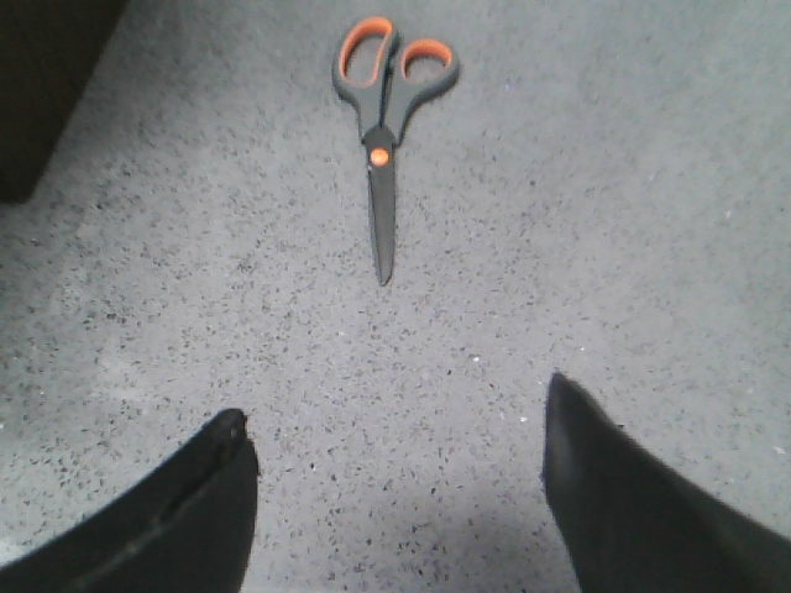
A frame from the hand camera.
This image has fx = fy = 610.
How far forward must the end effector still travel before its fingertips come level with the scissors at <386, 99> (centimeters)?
28.3
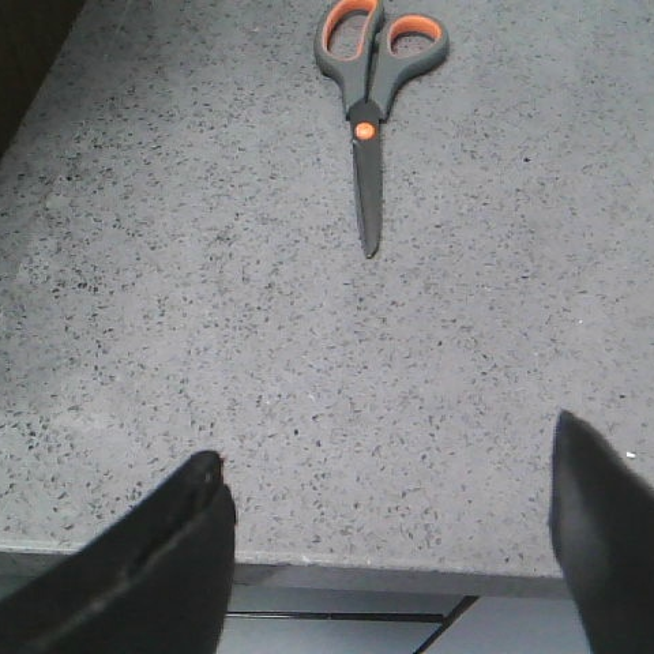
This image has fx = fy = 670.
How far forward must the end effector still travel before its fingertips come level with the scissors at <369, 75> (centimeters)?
31.0
